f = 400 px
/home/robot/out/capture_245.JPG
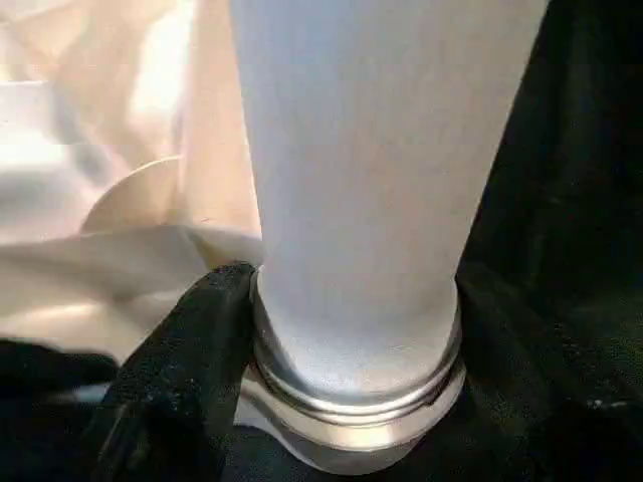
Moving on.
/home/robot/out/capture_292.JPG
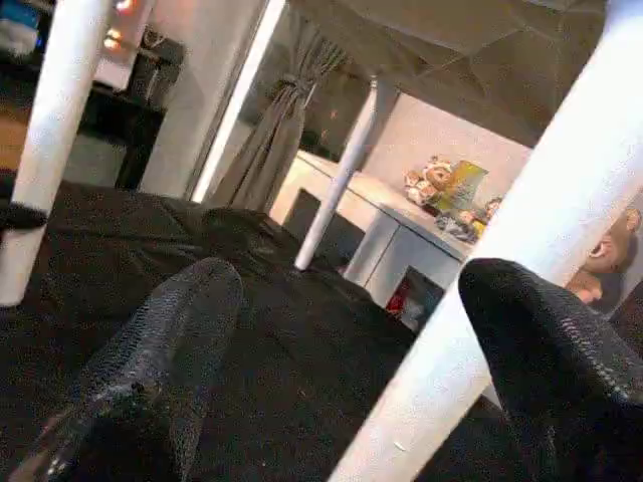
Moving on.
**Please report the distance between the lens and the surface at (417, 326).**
I'd estimate 78.9 cm.

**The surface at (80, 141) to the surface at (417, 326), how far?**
They're about 141.8 cm apart.

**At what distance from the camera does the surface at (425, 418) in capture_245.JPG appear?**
I'd estimate 8.3 cm.

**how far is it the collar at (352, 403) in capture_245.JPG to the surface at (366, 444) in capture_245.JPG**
They're about 1.1 cm apart.

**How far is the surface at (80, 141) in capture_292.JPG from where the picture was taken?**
Depth: 148.7 cm.

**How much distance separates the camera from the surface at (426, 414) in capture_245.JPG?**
Its depth is about 8.3 cm.

